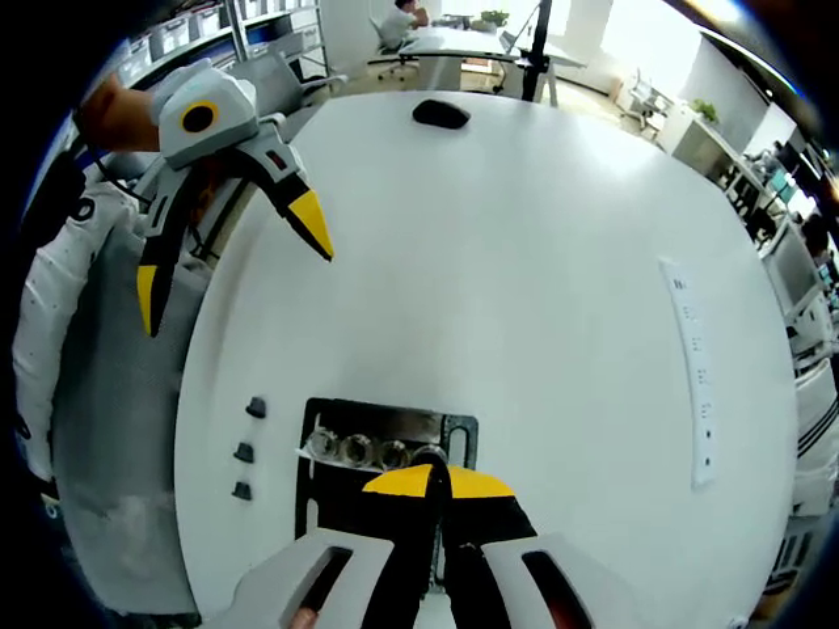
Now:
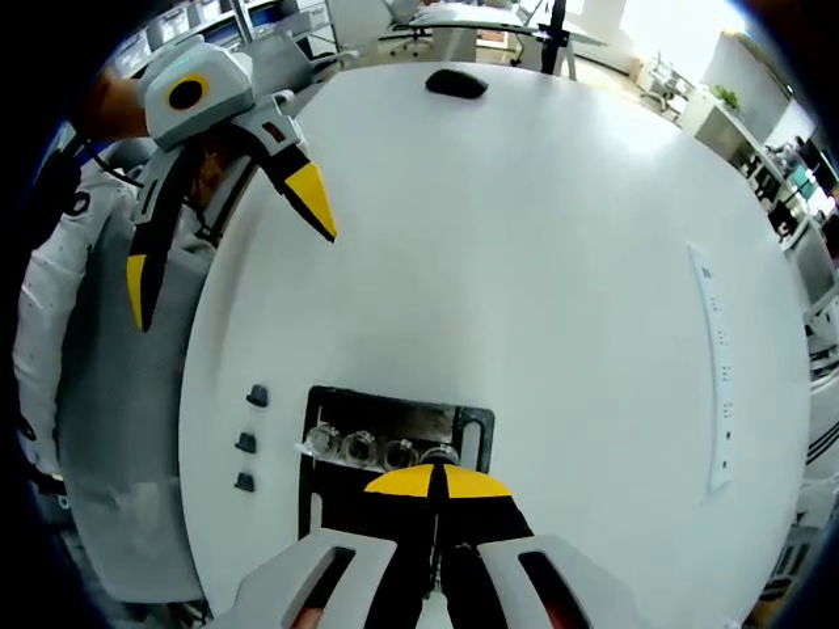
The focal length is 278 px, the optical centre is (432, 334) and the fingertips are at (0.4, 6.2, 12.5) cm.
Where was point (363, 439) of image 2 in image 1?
[360, 441]
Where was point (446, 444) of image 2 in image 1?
[435, 445]
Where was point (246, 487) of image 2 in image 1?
[244, 495]
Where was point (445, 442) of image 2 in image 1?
[433, 442]
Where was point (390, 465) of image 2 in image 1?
[385, 465]
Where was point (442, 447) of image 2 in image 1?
[431, 447]
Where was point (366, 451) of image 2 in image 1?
[362, 452]
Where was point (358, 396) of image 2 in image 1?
[352, 404]
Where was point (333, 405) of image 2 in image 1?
[329, 413]
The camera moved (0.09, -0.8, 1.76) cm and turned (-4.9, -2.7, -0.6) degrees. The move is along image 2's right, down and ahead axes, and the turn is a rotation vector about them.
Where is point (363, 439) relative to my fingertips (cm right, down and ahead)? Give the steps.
Match in image 1: (360, 441)
Lens distortion: small
Without the rotation = (360, 441) rotated by (4.9, 2.7, 0.6) degrees = (375, 413)
Shift in y = 413 - 439 = -26 px
Pixels from centre = 413 - 334 = 79 px
Depth = (focal length * move down - pixels from centre * move ahead) / shift = (278 * (-0.8) - 79 * 1.76) / (-26) = (-222.4 - 139.04) / (-26) = -361.44 / (-26) = 13.9 cm
Right of the camera ~ -3.7 cm
Down from the camera ~ 5.7 cm
Offset = (right, down, depth) - fingertips = (-3.7, 5.7, 13.9) - (0.4, 6.2, 12.5) = (-4.1, -0.5, 1.4) cm
Would closing now pinch that exact spot? maybe
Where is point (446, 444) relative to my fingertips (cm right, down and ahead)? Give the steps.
Match in image 1: (435, 445)
Lens distortion: small
Without the rotation = (435, 445) rotated by (4.9, 2.7, 0.6) degrees = (447, 419)
Shift in y = 419 - 444 = -25 px
Pixels from centre = 419 - 334 = 85 px
Depth = (focal length * move down - pixels from centre * move ahead) / shift = (278 * (-0.8) - 85 * 1.76) / (-25) = (-222.4 - 149.6) / (-25) = -372 / (-25) = 14.9 cm
Right of the camera ~ 0.8 cm
Down from the camera ~ 6.3 cm
Offset = (right, down, depth) - fingertips = (0.8, 6.3, 14.9) - (0.4, 6.2, 12.5) = (0.4, 0.1, 2.4) cm
Would closing now pinch that exact spot? no
